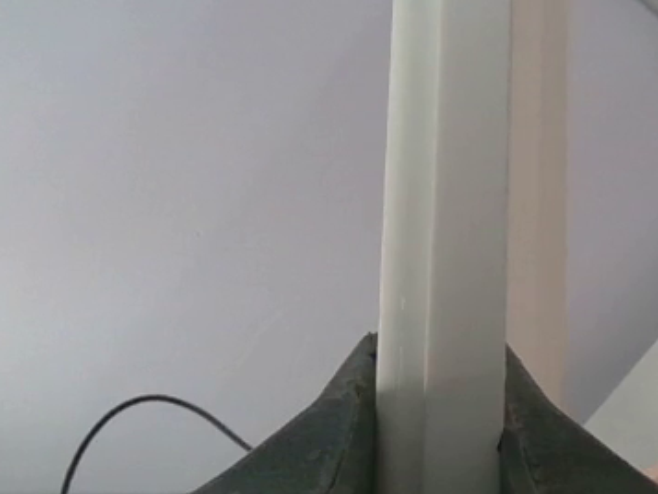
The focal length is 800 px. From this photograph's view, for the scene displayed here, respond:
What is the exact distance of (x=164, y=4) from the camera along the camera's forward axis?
0.838 m

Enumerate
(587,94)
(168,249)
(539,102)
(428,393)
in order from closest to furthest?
(428,393)
(539,102)
(587,94)
(168,249)

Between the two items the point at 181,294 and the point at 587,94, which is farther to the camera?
the point at 181,294

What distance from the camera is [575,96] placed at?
2.707 feet

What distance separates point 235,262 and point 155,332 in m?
0.120

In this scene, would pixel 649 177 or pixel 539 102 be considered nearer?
pixel 539 102

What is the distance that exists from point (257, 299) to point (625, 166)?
0.430 m

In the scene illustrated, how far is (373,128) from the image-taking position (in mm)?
848

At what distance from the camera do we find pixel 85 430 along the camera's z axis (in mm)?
938

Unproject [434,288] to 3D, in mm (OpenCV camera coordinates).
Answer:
(14, 5, 101)

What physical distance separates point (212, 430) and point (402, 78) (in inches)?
33.73

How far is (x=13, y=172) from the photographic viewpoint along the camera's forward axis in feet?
2.901

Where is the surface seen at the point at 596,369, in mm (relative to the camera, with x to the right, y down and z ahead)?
(308, 141, 882)

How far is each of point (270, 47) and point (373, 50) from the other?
4.18 inches

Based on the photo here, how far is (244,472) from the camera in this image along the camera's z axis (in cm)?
8.6

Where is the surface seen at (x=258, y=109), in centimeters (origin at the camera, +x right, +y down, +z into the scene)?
(-7.0, -14.4, 85.2)

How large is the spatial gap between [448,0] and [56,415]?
36.03 inches

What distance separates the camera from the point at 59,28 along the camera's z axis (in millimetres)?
850

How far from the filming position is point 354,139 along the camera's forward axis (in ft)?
2.794

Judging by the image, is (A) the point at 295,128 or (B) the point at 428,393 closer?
(B) the point at 428,393

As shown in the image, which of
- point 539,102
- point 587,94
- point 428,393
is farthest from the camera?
point 587,94

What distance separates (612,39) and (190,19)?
43.8 centimetres

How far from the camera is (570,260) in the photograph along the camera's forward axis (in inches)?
33.88
